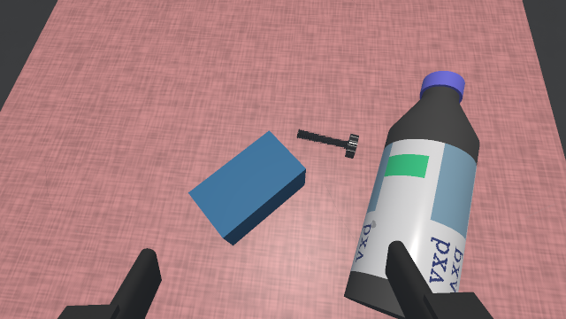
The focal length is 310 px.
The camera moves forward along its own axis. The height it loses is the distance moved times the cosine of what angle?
23 deg.
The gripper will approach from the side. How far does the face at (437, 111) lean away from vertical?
59 deg.
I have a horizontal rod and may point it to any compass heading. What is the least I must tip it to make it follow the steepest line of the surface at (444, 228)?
16 deg.
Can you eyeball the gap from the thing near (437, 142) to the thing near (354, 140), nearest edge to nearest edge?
2.0 centimetres.
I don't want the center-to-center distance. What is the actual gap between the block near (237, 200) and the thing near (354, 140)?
2.0 centimetres.
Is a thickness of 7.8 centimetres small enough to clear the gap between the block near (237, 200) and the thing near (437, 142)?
No.
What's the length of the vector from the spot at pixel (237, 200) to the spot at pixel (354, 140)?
10.1 centimetres.
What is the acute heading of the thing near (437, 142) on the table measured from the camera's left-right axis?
70 deg.
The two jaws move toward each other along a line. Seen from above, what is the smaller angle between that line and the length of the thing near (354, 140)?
18 deg.
